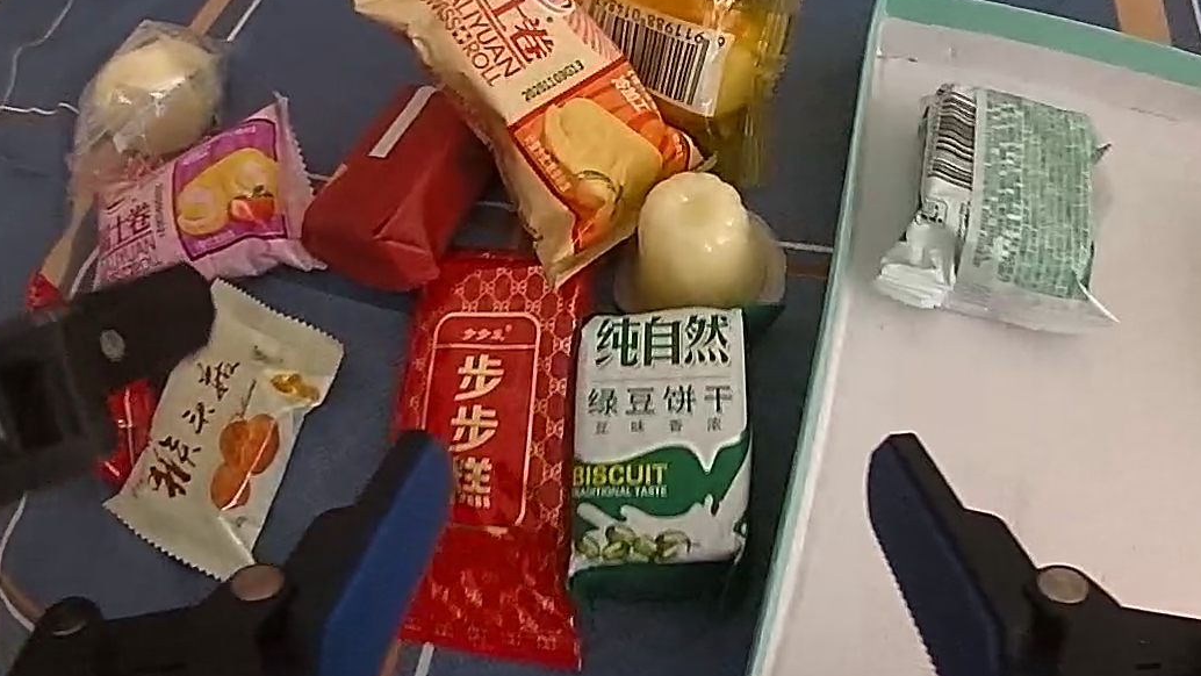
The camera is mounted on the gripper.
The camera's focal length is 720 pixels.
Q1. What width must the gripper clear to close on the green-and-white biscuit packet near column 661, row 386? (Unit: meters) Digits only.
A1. 0.039

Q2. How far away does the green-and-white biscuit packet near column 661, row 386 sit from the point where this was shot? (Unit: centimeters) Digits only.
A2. 16.1

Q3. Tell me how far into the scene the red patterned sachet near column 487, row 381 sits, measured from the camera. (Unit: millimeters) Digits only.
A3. 182

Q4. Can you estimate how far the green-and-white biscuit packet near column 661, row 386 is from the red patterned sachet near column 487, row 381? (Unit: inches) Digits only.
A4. 2.0

